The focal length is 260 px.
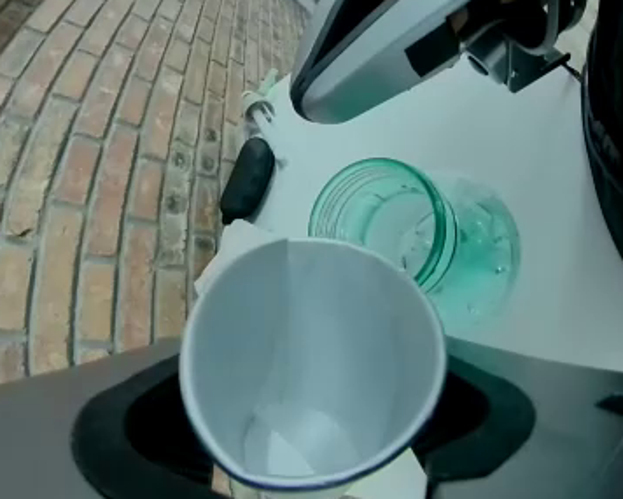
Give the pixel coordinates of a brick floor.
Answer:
[9, 165]

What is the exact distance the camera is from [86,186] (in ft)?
1.057

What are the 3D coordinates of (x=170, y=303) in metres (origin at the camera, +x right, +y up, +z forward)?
(-0.230, -0.095, 0.407)

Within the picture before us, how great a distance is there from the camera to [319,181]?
1.441 ft

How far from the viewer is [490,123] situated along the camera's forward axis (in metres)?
0.284

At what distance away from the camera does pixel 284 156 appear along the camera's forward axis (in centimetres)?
49.6

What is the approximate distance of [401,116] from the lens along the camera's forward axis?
360 millimetres

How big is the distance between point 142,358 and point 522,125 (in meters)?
0.417

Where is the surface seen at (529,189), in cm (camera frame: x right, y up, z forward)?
(25.8, 6.1, 25.7)

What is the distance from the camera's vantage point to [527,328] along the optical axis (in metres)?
0.248

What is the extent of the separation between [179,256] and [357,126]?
38.0cm

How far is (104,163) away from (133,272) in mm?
185

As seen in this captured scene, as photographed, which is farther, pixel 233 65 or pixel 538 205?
pixel 233 65

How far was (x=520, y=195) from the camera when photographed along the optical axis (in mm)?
262

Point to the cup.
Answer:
(310, 365)

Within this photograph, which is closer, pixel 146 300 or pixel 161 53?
pixel 146 300

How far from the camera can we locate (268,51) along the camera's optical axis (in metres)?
0.795

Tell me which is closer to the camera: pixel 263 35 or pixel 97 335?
pixel 97 335

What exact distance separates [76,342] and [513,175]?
60.1cm
